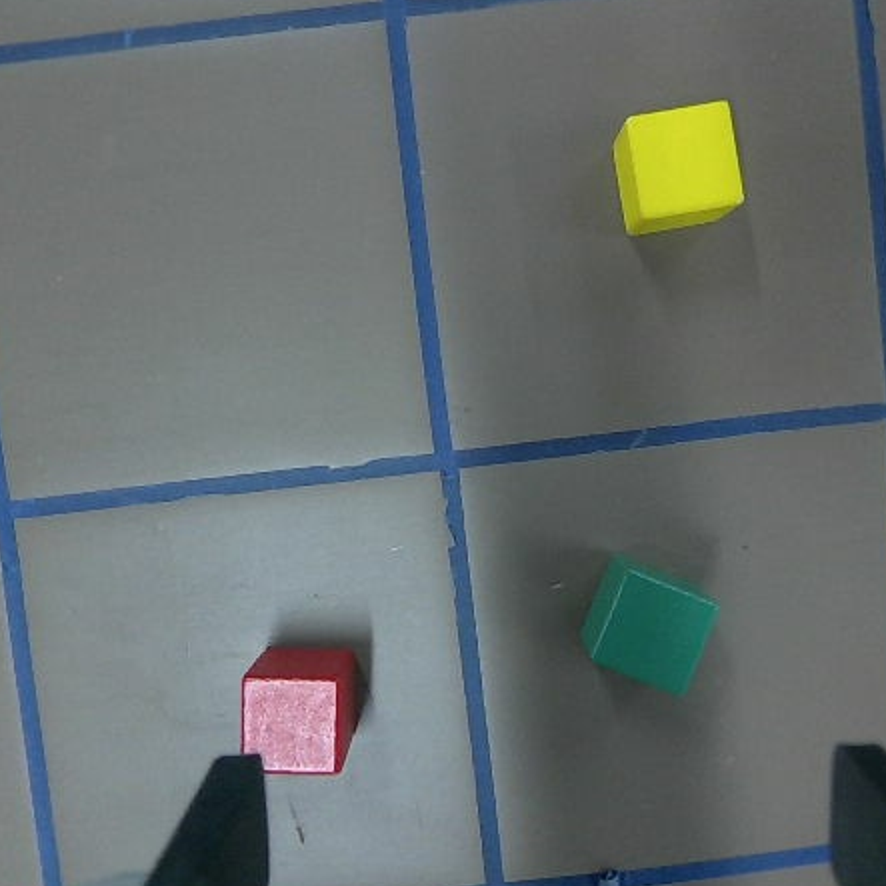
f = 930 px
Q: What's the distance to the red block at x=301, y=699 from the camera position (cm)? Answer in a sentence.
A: The distance between the lens and the red block at x=301, y=699 is 44.8 cm.
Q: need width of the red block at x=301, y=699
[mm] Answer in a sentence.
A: The breadth of the red block at x=301, y=699 is about 58 mm.
